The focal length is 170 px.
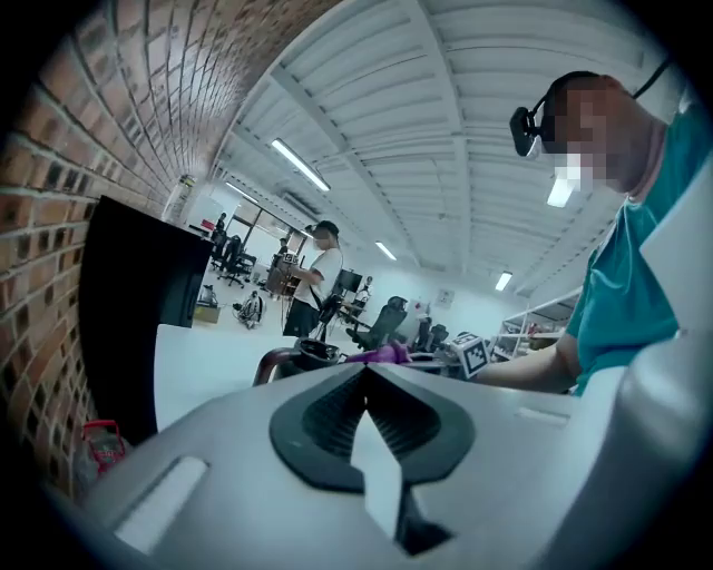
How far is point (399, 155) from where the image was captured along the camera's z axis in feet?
6.274

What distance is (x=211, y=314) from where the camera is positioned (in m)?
1.550

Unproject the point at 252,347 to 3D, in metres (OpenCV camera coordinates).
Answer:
(-0.393, 0.242, 0.534)

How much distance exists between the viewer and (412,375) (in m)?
0.088

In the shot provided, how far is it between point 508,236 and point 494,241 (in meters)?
0.339

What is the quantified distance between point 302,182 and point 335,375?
4.141 m

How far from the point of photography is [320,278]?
3.925 ft

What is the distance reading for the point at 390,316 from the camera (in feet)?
7.003

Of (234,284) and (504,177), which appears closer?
(504,177)

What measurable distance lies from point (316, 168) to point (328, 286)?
8.870ft

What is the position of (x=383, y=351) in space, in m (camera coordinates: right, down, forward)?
(0.047, 0.136, 0.314)

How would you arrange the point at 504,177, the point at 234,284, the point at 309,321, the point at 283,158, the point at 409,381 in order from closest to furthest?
the point at 409,381, the point at 309,321, the point at 504,177, the point at 283,158, the point at 234,284

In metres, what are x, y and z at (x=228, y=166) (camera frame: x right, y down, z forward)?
(-3.491, -3.093, 3.301)

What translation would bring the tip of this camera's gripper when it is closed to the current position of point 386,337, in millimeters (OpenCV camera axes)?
(337, 684, 2025)

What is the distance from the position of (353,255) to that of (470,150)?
161.25 inches

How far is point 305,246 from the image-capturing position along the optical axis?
464.6 centimetres

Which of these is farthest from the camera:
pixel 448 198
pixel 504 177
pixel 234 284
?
pixel 234 284

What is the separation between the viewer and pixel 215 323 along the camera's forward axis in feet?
5.368

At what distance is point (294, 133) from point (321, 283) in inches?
101.34

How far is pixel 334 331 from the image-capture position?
142.96 inches

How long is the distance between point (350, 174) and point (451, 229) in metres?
2.186

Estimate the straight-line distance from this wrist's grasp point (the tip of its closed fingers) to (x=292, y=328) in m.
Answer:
1.207

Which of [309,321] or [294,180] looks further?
[294,180]

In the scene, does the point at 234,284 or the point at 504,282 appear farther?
the point at 234,284

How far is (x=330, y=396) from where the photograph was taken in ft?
0.233

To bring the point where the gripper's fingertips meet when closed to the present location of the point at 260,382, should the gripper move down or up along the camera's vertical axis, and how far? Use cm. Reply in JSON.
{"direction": "down", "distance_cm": 11.4}

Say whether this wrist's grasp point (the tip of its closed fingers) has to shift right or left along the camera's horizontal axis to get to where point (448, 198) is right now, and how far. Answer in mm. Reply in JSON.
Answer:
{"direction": "right", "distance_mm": 1368}
